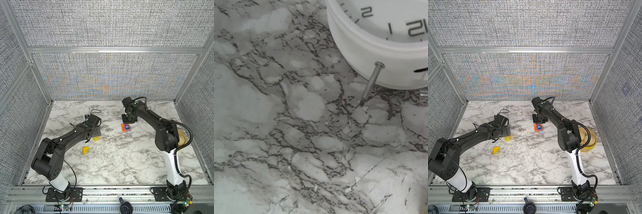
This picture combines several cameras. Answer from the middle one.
**Question:** Can you tell how far the spot at x=289, y=143 is from the camera? Roughly is fine. Say it as you would aloud.
**Answer:** eighteen centimetres

**Question:** What's the range from the camera to the spot at x=263, y=48? Roughly is fine. Say it as you would aloud.
**Answer:** twenty centimetres

**Question:** Estimate depth: the spot at x=332, y=73. Roughly is fine. Say it as you would aloud.
**Answer:** eighteen centimetres

**Question:** From where this photo was taken, how far away is the spot at x=347, y=41? Roughly is fine. Say it as you would aloud.
**Answer:** fourteen centimetres

